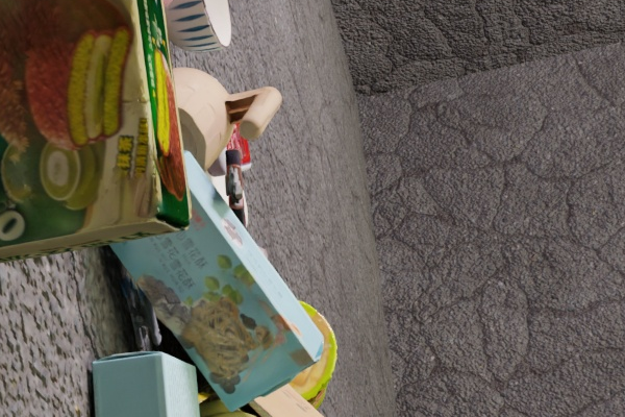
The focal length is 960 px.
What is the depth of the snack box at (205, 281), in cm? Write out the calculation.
Endpoints: (183, 156), (323, 352)
Physical span: about 17.0 cm
Span in the image = sqrt((323 - 183)^2 + (352 - 156)^2) = 241 px
Depth = focal length * physical span / span in the image = 960 * 17.0 / 241 = 67.7 cm
